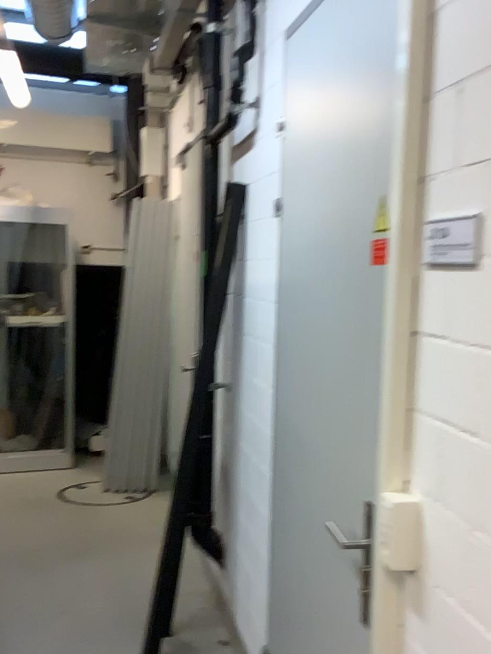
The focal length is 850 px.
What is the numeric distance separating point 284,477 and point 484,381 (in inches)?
54.1

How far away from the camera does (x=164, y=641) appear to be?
3.52 metres

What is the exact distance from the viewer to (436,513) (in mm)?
1522

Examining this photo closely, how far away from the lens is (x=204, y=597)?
3916 mm

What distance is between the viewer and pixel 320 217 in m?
2.25

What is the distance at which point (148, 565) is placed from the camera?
14.7ft

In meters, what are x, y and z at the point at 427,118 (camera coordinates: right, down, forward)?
(0.34, -0.39, 1.60)

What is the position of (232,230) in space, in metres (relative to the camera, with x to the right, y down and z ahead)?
(-0.05, -0.40, 3.49)

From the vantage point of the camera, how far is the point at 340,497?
205 centimetres

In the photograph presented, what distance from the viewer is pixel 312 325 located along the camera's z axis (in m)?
2.32

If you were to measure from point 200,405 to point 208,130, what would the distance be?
135 cm

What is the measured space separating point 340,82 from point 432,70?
54 cm

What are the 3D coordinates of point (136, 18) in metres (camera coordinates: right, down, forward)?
(-0.62, -1.75, 4.93)

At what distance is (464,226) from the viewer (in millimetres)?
1433

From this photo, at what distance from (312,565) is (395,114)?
4.12 feet

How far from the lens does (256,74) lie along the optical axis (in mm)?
3151
